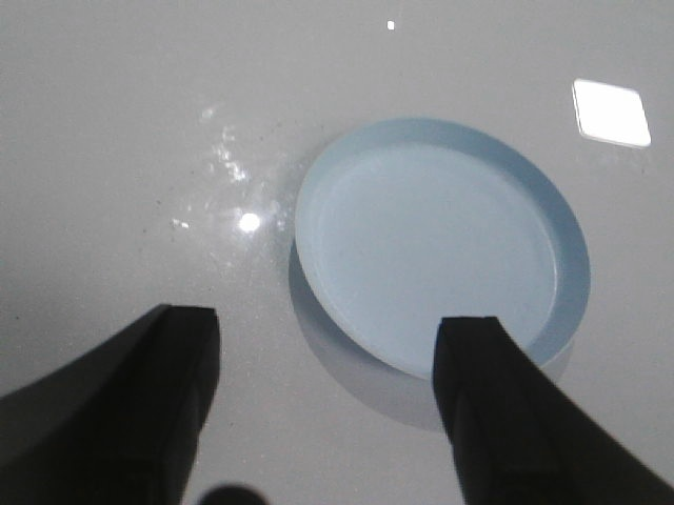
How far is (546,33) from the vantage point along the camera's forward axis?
46.8 centimetres

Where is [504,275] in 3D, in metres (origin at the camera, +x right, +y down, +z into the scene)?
(0.107, 0.029, 0.330)

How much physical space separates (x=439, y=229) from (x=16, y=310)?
0.25 metres

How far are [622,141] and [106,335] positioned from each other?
0.39m

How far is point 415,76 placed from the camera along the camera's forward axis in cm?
40.9

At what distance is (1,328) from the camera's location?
0.863 feet

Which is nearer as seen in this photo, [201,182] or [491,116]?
[201,182]

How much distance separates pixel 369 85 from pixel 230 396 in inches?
9.73

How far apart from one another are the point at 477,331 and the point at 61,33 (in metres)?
0.38

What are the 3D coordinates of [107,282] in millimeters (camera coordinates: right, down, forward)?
(-125, 29, 283)

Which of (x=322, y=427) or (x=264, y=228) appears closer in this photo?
(x=322, y=427)

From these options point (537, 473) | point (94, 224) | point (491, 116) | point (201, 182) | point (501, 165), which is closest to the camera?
point (537, 473)

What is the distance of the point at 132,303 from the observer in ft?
0.92

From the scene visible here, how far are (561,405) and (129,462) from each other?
65 mm

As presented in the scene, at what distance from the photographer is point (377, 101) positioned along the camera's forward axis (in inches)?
15.27

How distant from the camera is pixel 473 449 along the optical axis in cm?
8.2

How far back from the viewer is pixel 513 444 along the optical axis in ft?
0.25

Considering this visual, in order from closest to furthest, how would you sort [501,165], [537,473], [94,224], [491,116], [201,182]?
[537,473]
[94,224]
[201,182]
[501,165]
[491,116]

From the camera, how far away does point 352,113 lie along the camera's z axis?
378mm

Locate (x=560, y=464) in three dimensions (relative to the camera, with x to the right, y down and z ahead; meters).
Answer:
(0.030, 0.032, 0.071)

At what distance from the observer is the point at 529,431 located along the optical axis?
78 mm

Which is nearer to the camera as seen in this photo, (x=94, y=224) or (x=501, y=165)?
(x=94, y=224)
